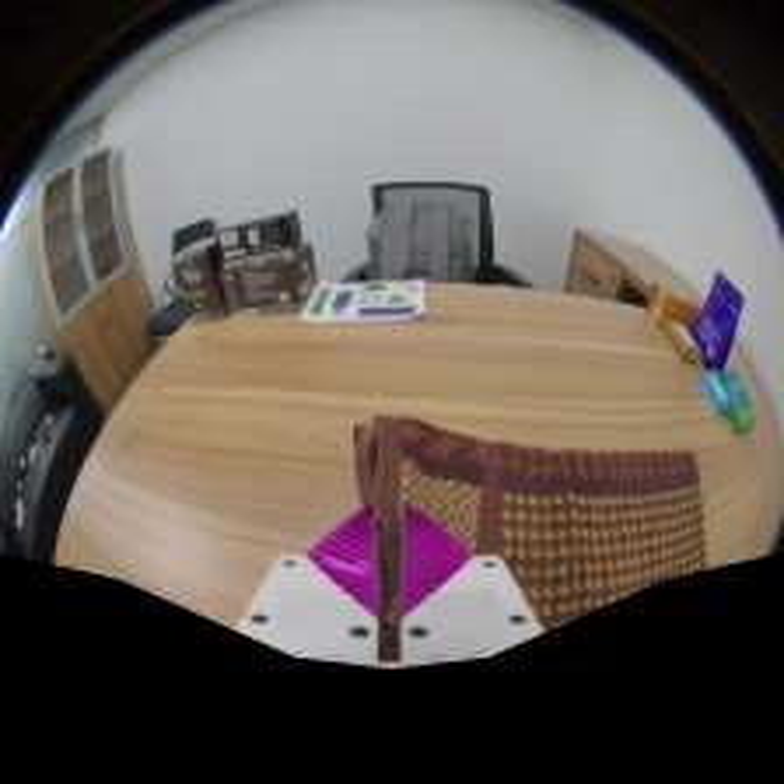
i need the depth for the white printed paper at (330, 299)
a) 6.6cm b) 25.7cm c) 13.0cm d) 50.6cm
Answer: d) 50.6cm
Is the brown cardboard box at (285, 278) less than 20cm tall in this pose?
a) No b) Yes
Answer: b) Yes
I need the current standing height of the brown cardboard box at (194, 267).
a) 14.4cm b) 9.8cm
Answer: a) 14.4cm
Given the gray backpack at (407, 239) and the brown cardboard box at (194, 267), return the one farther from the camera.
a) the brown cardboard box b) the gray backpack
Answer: b) the gray backpack
